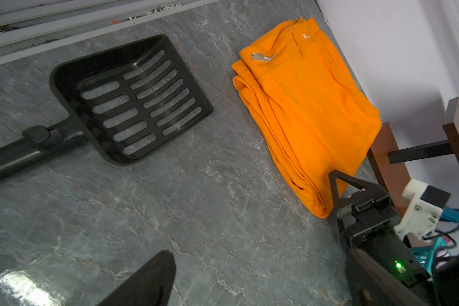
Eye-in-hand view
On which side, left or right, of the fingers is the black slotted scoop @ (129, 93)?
Left.

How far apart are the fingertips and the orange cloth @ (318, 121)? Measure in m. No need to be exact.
0.29 m.

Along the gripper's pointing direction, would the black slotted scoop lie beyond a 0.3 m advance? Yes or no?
No.

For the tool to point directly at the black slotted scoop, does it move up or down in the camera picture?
Up.

